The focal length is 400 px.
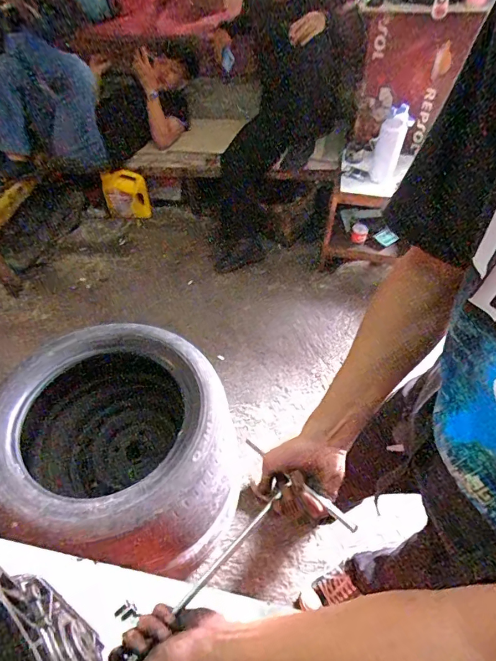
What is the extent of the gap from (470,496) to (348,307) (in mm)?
1443

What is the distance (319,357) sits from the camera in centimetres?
164.2

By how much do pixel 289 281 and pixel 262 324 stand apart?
0.254 m

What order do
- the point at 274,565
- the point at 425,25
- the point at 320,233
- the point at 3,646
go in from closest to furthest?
the point at 3,646 < the point at 274,565 < the point at 425,25 < the point at 320,233

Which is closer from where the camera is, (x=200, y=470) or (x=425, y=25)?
(x=200, y=470)

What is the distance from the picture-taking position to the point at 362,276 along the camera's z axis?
1.911 metres

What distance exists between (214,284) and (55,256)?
2.465 ft

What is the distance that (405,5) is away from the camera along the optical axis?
4.230 feet

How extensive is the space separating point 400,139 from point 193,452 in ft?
4.339

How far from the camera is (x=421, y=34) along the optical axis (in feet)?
4.398

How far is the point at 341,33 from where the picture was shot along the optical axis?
1.428 meters

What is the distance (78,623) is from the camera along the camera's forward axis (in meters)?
0.471

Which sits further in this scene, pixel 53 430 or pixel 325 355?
pixel 325 355

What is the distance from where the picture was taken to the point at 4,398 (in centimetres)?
91.4

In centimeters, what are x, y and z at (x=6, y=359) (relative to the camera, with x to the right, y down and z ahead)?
(-106.3, 12.7, 176.3)

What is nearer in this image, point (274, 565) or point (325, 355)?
point (274, 565)

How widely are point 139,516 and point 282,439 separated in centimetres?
77.6

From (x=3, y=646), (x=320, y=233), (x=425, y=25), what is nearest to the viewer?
(x=3, y=646)

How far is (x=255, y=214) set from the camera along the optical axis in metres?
1.773

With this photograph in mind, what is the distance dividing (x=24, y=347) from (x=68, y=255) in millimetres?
465

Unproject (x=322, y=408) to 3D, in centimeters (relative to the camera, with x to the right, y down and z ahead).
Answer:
(9.8, 10.2, 53.0)

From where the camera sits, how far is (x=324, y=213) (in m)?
1.805

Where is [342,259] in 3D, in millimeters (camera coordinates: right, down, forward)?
(444, -332, 1892)
